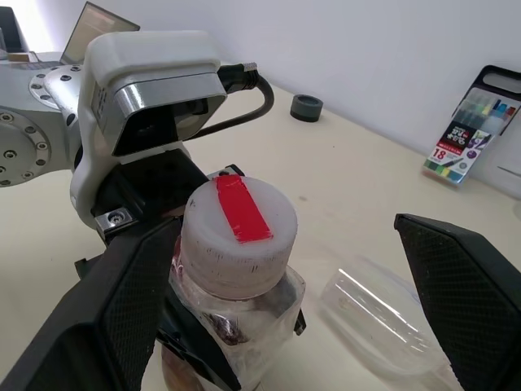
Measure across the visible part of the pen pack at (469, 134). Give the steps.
Actual size ≈ 20.5 cm
Edge pixels: (441, 179), (512, 71)
Size in the image = √((512 − 441)² + (179 − 71)²) = 129 px
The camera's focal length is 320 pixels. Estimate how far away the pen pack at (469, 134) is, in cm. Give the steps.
Distance from the camera = focal length × actual size ÷ size in the image = 320 × 20.5 ÷ 129 = 50.9 cm
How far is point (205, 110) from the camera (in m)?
0.131
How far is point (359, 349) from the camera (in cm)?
25.4
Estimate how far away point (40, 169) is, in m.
0.194
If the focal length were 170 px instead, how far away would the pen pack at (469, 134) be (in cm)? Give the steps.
Distance from the camera = focal length × actual size ÷ size in the image = 170 × 20.5 ÷ 129 = 27.0 cm
